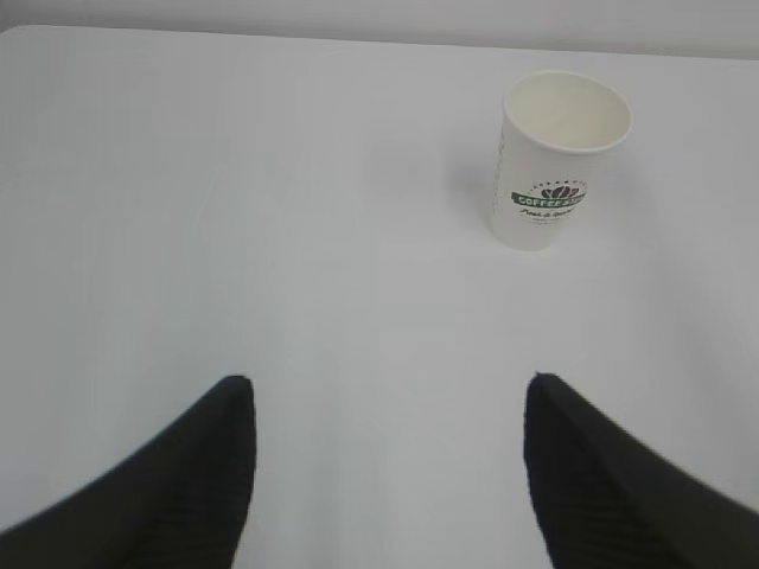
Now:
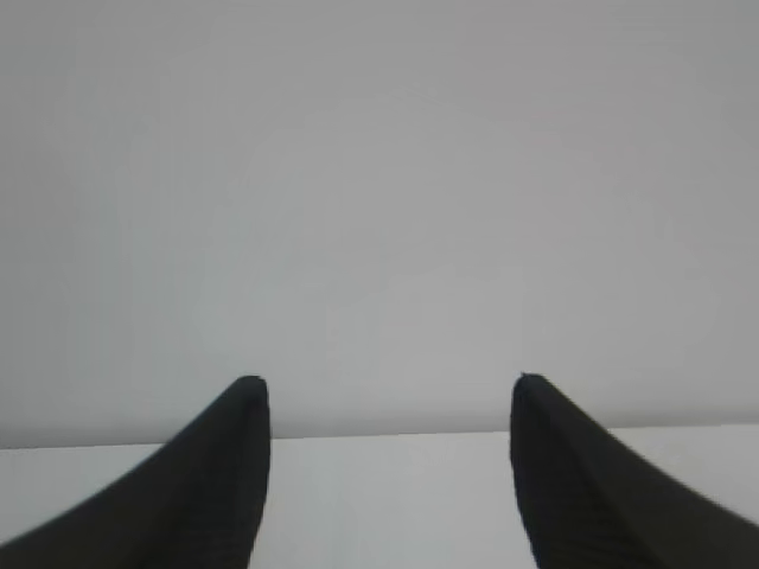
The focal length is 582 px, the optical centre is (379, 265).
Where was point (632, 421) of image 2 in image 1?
[553, 44]
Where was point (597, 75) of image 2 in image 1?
out of view
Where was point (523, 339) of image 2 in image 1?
out of view
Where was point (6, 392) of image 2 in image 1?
out of view
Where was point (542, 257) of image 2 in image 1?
out of view
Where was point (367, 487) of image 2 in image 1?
[341, 65]
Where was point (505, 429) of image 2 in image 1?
[453, 44]
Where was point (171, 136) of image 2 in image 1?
out of view
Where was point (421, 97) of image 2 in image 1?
out of view
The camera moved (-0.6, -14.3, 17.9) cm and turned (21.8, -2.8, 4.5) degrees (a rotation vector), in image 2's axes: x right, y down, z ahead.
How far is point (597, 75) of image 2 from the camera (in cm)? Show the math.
In image 1: out of view, so can't triangulate
Depth ~ 37.3 cm
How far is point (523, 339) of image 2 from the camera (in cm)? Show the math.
In image 1: out of view, so can't triangulate
Depth ~ 47.8 cm
